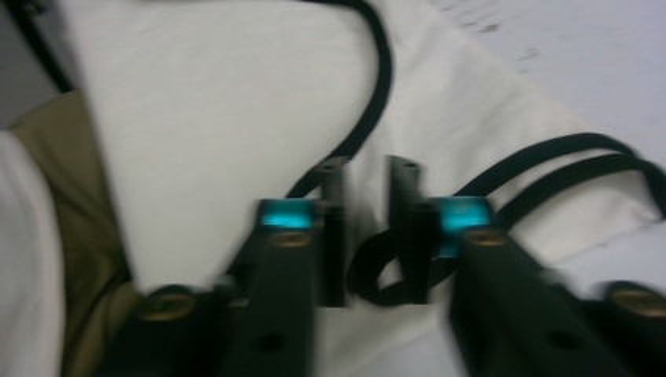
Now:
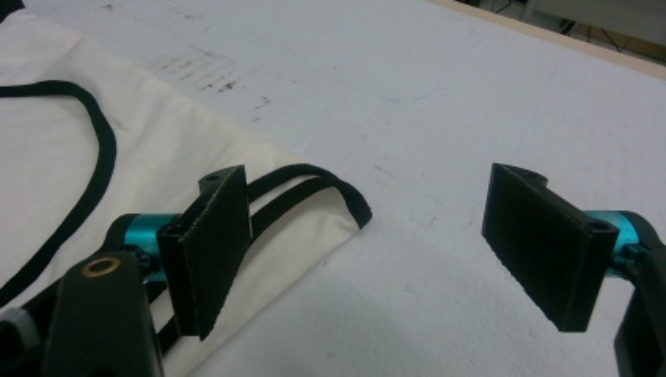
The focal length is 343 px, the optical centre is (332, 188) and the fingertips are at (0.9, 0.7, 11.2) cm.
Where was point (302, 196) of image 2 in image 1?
[602, 170]
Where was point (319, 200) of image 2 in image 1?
[617, 180]
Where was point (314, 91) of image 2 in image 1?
[590, 53]
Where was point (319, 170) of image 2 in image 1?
[627, 148]
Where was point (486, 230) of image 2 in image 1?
out of view
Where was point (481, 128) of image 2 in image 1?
out of view
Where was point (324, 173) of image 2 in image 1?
[633, 153]
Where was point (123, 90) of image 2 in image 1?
[404, 7]
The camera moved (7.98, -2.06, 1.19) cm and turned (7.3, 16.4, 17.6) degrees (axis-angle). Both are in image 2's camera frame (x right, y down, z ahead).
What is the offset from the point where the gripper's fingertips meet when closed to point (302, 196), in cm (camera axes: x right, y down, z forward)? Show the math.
Same point in image 1: (602, 170)
Lens distortion: small
With the camera's turn undone = (602, 170) rotated by (-7.3, -16.4, -17.6) degrees = (460, 158)
Parallax in x = 460 - 302 = 158 px
Pixels from centre = 460 - 332 = 128 px
Depth = (focal length * move right - pixels from centre * move ahead) / parallax = (343 * 7.98 - 128 * 1.19) / 158 = (2737.14 - 152.32) / 158 = 2584.82 / 158 = 16.4 cm
Right of the camera = (x - centre x) * depth / focal length = (302 - 332) * 16.4 / 343 = -1.4 cm
Down from the camera = (y - centre y) * depth / focal length = (196 - 188) * 16.4 / 343 = 0.4 cm
Offset = (right, down, depth) - fingertips = (-1.4, 0.4, 16.4) - (0.9, 0.7, 11.2) = (-2.3, -0.3, 5.2) cm
Would the fingertips close on that exact spot? no
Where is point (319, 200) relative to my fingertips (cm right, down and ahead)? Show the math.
Same point in image 1: (617, 180)
Lens distortion: small
With the camera's turn undone = (617, 180) rotated by (-7.3, -16.4, -17.6) degrees = (473, 163)
Parallax in x = 473 - 319 = 154 px
Pixels from centre = 473 - 332 = 141 px
Depth = (focal length * move right - pixels from centre * move ahead) / parallax = (343 * 7.98 - 141 * 1.19) / 154 = (2737.14 - 167.79) / 154 = 2569.35 / 154 = 16.7 cm
Right of the camera = (x - centre x) * depth / focal length = (319 - 332) * 16.7 / 343 = -0.6 cm
Down from the camera = (y - centre y) * depth / focal length = (200 - 188) * 16.7 / 343 = 0.6 cm
Offset = (right, down, depth) - fingertips = (-0.6, 0.6, 16.7) - (0.9, 0.7, 11.2) = (-1.5, -0.1, 5.5) cm
Would the fingertips close on that exact spot? no
